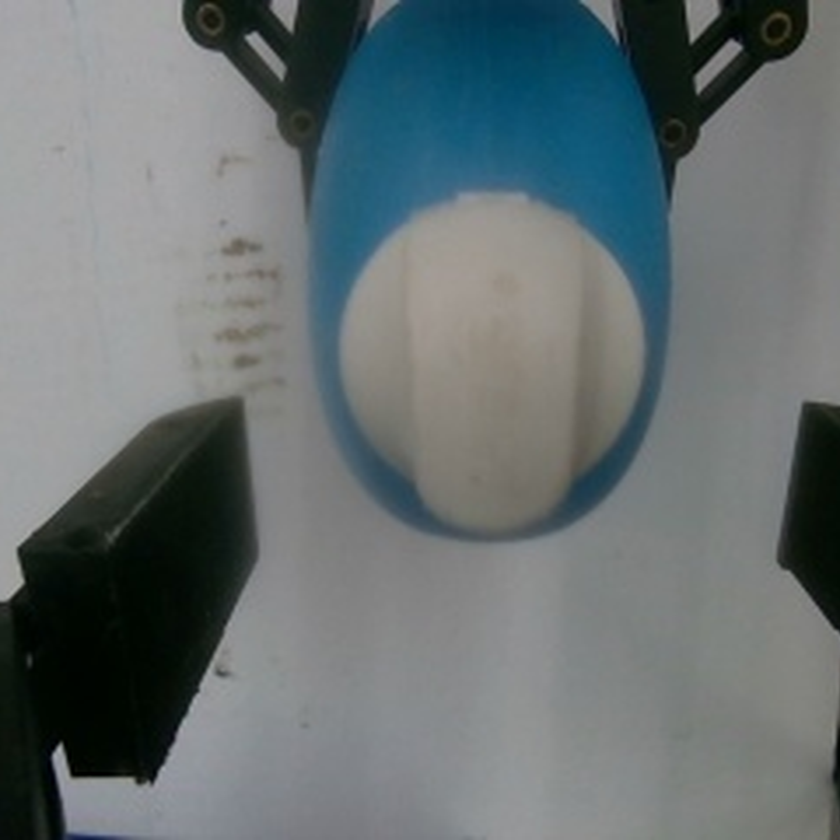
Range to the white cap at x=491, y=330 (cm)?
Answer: 7.8cm
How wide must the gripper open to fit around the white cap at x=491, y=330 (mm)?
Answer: 33mm
